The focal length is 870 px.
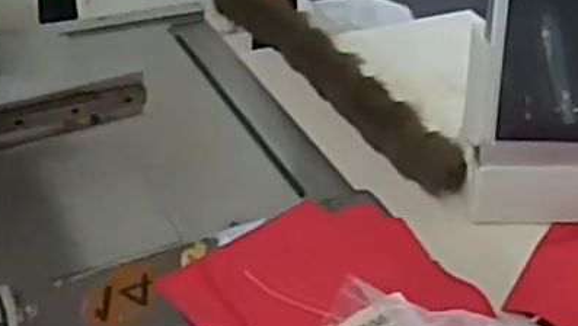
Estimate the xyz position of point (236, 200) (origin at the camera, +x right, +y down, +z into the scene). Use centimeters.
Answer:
(-4.0, 2.8, 67.4)

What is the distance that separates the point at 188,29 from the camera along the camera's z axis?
2.839ft

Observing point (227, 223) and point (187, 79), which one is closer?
point (227, 223)

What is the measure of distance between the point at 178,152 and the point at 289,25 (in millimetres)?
195

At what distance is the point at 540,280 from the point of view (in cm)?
63.4

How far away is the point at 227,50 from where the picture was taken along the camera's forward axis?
33.04 inches

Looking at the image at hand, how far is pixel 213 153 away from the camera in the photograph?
71.6 centimetres

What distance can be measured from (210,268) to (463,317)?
0.595ft

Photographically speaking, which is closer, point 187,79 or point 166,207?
point 166,207

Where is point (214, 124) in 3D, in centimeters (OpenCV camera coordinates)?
(-6.3, -3.3, 74.5)

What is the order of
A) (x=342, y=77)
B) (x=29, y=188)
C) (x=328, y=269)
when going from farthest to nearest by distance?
(x=342, y=77) → (x=29, y=188) → (x=328, y=269)

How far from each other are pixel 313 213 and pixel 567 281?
19.2 cm

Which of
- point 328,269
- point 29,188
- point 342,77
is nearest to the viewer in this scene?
point 328,269

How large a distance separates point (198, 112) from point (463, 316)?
349 mm

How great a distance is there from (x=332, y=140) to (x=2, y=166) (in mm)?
261

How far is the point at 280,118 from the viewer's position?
76.2 centimetres

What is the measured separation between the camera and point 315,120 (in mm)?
758

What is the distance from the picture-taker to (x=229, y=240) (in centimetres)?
61.6

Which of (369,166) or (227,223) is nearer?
(227,223)

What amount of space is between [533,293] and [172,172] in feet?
0.946

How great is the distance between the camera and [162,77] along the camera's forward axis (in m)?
0.791

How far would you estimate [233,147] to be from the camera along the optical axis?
2.372ft

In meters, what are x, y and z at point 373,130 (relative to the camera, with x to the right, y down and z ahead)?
(0.072, -0.028, 0.734)
